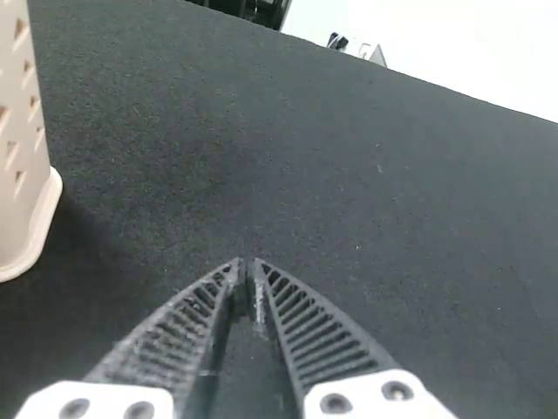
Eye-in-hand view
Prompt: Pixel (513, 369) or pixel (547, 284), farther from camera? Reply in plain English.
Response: Checking pixel (513, 369) against pixel (547, 284), the farther from the camera turns out to be pixel (547, 284).

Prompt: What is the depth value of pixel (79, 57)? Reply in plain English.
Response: Pixel (79, 57) appears at a camera distance of 11.6 inches.

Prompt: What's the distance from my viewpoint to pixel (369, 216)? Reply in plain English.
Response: The distance between the camera and pixel (369, 216) comes out to 11.0 inches.

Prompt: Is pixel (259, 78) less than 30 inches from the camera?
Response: Yes

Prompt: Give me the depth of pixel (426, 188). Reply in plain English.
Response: In this image, the depth of pixel (426, 188) is roughly 12.6 inches.

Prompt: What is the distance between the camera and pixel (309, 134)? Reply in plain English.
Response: The range from the camera to pixel (309, 134) is 12.6 inches.

